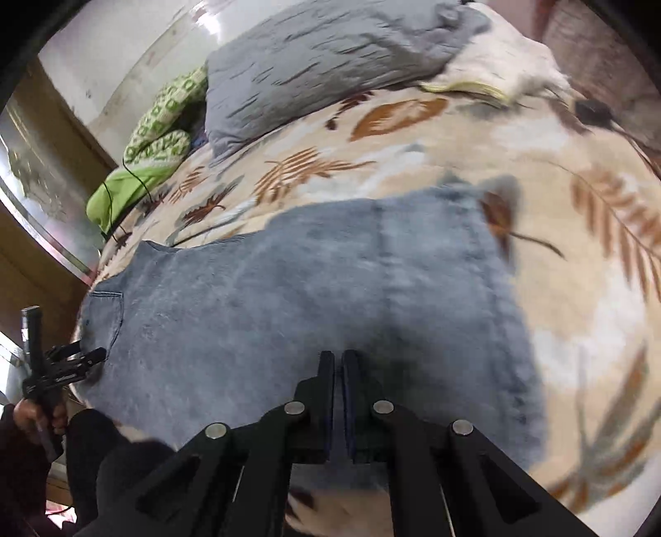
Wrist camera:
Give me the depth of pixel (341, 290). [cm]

approximately 14 cm

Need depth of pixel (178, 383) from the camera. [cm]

approximately 16 cm

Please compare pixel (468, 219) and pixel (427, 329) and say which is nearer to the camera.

pixel (427, 329)

